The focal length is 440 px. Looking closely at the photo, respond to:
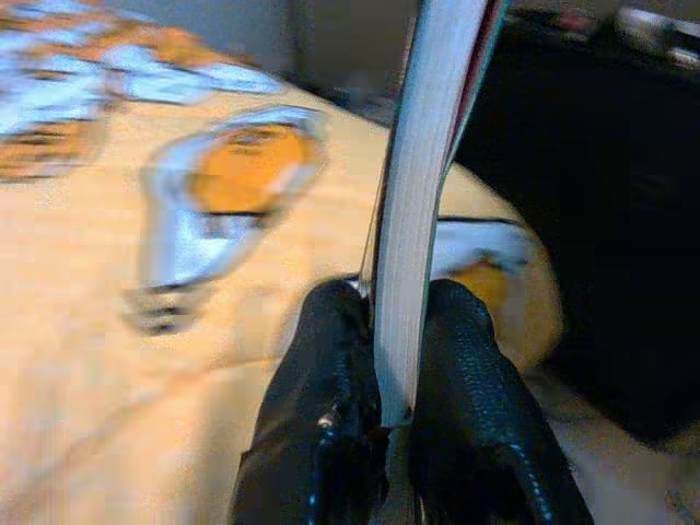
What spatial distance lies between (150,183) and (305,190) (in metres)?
0.129

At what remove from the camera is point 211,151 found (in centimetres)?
39.3

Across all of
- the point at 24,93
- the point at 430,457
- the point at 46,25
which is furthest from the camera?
the point at 46,25

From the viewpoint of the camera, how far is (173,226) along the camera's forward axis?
31.9cm

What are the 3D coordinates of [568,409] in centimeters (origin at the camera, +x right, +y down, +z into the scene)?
(42.5, 29.2, 85.7)

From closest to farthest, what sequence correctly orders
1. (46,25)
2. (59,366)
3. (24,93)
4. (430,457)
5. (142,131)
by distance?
(430,457) < (59,366) < (142,131) < (24,93) < (46,25)

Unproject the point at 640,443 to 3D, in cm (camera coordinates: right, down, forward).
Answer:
(55.2, 35.0, 83.9)

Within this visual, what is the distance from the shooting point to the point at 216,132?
421 millimetres

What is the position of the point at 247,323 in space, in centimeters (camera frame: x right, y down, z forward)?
(-6.1, 3.9, 27.1)

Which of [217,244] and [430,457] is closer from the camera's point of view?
[430,457]

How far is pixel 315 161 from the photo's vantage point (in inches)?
14.81

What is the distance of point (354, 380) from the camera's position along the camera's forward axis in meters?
0.062

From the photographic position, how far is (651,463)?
83.0cm

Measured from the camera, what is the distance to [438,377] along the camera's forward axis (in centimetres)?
6.5

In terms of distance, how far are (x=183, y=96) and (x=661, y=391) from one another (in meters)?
0.903

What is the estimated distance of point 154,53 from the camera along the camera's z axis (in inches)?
25.34

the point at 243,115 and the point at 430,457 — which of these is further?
the point at 243,115

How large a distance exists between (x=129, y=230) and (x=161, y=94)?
259 mm

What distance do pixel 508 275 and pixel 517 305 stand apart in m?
0.030

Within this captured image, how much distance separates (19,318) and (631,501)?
97.4cm

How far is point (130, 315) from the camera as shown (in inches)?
10.48

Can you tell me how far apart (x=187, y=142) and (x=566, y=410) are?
827 mm

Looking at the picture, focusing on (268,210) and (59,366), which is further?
(268,210)
